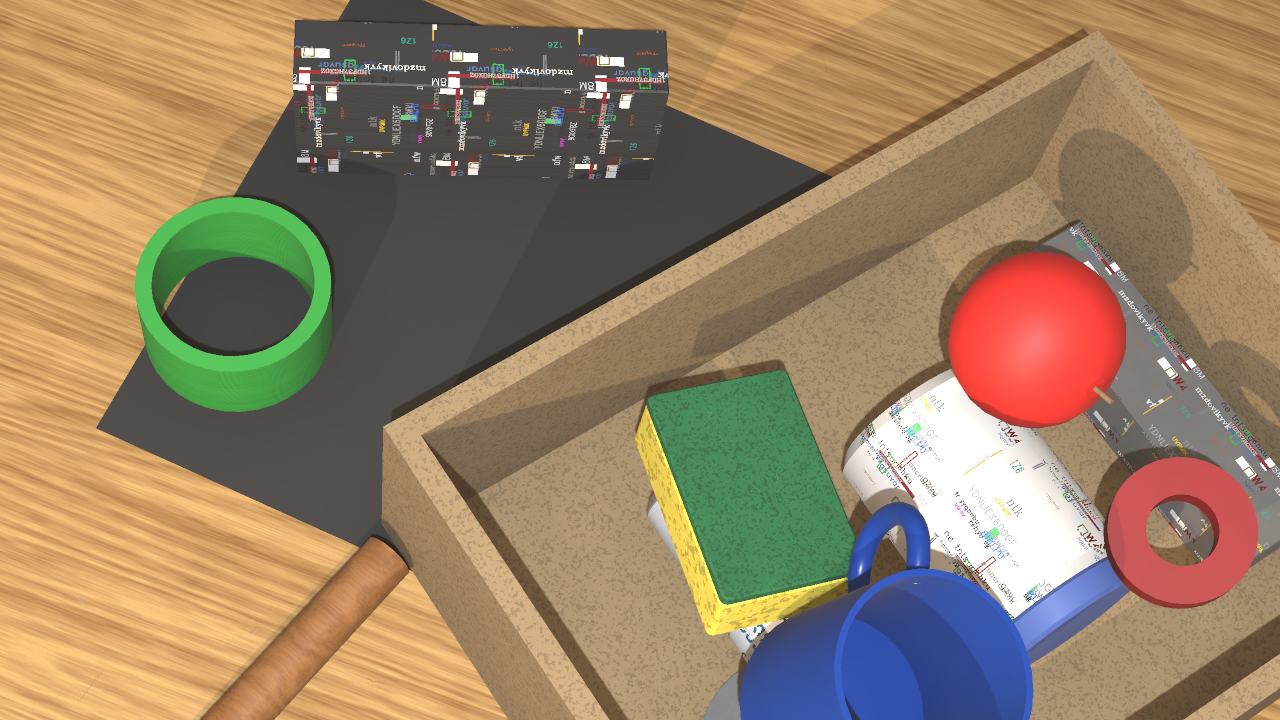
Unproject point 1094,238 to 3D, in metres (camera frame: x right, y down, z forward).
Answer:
(0.227, -0.061, 1.170)

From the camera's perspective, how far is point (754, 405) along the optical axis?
1.054 meters

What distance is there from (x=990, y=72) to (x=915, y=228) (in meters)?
0.124

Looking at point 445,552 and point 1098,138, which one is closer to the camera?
point 445,552

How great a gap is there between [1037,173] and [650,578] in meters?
0.305

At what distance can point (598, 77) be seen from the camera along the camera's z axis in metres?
1.122

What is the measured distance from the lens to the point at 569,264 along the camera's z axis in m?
1.179

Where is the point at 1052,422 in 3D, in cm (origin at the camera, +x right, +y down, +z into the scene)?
(18.4, 2.8, 104.3)

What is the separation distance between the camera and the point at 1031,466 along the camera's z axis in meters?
1.064

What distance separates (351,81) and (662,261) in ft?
0.611

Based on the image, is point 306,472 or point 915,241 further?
point 915,241

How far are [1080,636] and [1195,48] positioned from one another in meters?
0.350

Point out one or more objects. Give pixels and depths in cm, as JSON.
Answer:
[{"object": "mug", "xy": [893, 645], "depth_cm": 103.0}, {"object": "sponge", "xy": [746, 499], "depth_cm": 102.7}]

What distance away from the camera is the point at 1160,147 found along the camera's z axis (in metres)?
1.108

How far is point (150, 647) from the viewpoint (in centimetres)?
107.5

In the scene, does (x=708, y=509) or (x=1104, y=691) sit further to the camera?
(x=1104, y=691)

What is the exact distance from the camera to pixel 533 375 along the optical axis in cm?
102.4

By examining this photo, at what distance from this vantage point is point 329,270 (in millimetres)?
1110
